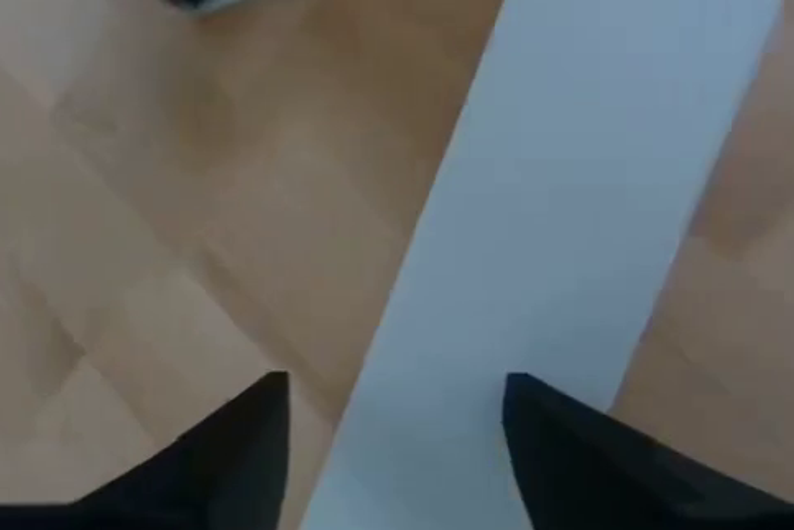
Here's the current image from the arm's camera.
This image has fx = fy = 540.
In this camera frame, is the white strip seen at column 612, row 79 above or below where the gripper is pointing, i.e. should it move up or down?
up
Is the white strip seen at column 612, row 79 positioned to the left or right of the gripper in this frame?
right
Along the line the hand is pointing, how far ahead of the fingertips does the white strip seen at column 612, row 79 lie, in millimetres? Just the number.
32
